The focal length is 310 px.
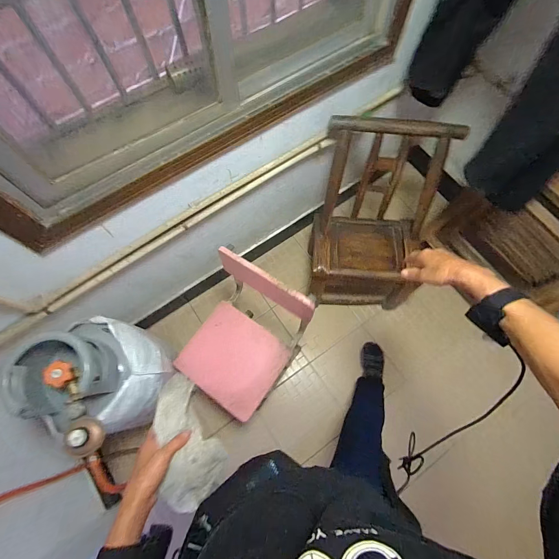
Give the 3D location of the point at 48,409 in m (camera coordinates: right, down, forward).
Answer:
(-0.545, 0.306, 0.735)

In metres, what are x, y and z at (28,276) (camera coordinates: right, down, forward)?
(-0.897, -0.011, 1.114)

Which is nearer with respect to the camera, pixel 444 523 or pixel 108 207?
pixel 108 207

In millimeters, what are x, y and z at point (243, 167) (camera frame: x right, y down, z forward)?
(-110, -341, 950)

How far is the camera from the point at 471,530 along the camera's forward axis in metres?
1.127

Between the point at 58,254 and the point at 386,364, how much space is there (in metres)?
1.497

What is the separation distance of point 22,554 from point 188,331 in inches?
34.59

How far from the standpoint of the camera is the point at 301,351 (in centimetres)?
145.3

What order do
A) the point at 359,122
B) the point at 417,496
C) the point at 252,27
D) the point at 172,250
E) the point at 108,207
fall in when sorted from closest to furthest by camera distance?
the point at 108,207
the point at 252,27
the point at 359,122
the point at 172,250
the point at 417,496

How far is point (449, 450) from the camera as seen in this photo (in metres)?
1.253

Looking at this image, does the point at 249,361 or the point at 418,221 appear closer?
the point at 249,361

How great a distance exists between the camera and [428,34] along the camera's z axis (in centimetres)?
89.3

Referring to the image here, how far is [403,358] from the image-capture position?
1.497m

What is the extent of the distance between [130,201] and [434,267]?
730 mm

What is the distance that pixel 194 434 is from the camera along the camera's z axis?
52.8 cm

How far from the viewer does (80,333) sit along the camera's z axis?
0.737 metres

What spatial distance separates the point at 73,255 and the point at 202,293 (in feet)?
1.764

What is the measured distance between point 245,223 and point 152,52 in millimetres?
830

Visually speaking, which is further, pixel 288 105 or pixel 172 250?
pixel 172 250

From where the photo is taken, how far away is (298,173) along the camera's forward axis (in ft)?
3.937

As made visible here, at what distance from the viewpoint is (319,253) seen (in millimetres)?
1228

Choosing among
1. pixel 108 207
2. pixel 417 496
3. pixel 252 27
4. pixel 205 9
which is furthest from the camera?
pixel 417 496

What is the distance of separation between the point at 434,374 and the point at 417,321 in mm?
247
